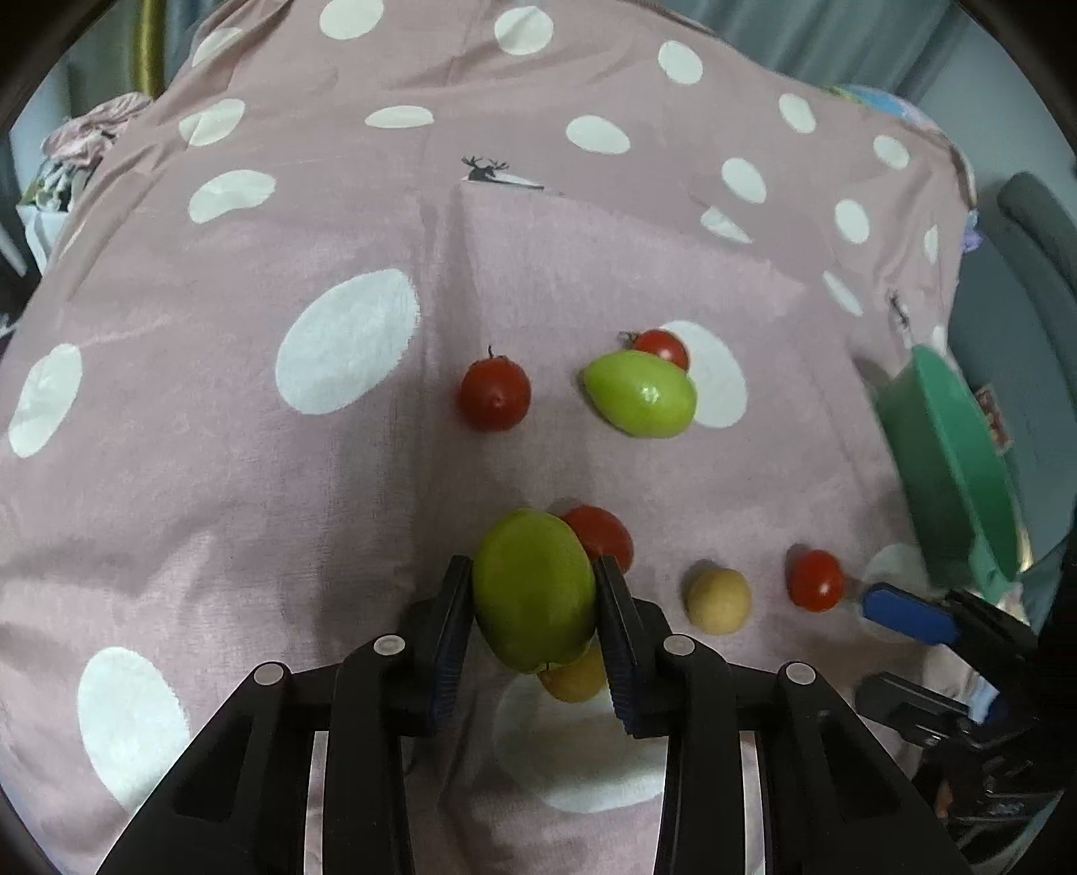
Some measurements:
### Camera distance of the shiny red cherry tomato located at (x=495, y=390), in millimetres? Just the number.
152

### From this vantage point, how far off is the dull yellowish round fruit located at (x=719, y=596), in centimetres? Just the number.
14.0

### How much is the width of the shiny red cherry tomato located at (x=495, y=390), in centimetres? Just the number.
2.7

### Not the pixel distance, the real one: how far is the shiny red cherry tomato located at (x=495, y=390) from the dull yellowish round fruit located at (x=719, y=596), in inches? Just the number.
4.5

